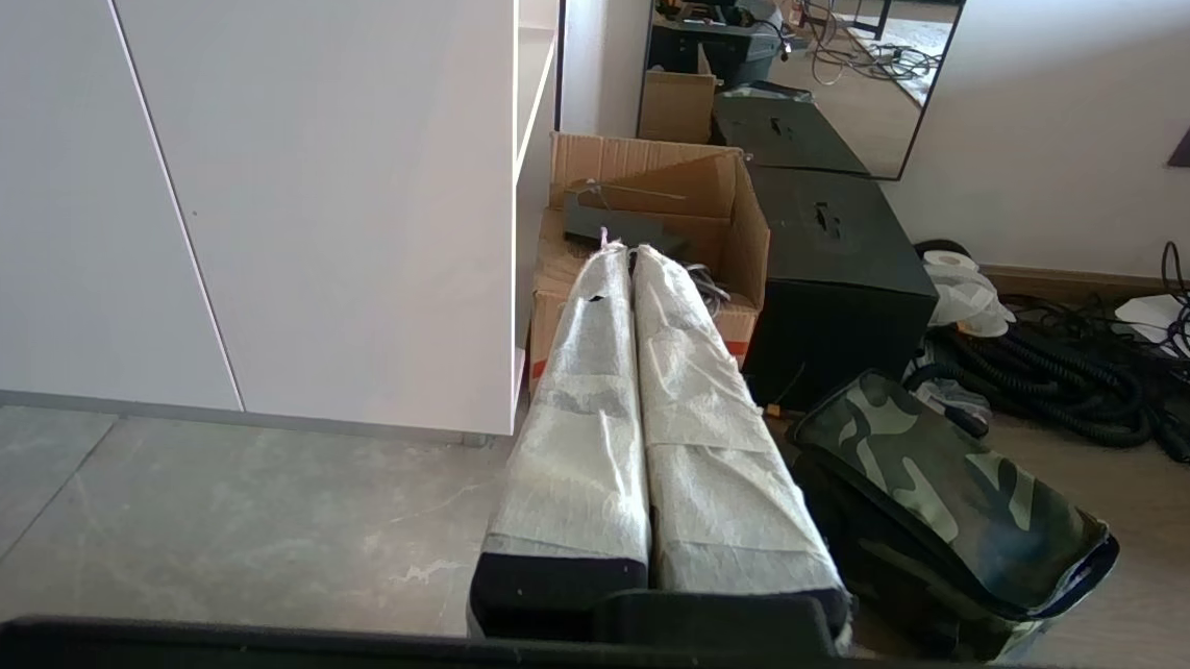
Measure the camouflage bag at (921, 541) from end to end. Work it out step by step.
Real size ≈ 23.4 cm
Endpoints: (875, 611), (985, 448)
Size in pixels = √((985 - 875)² + (611 - 448)²) = 197 px
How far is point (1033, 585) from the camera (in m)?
0.686
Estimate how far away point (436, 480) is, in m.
0.935
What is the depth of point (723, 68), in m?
1.151
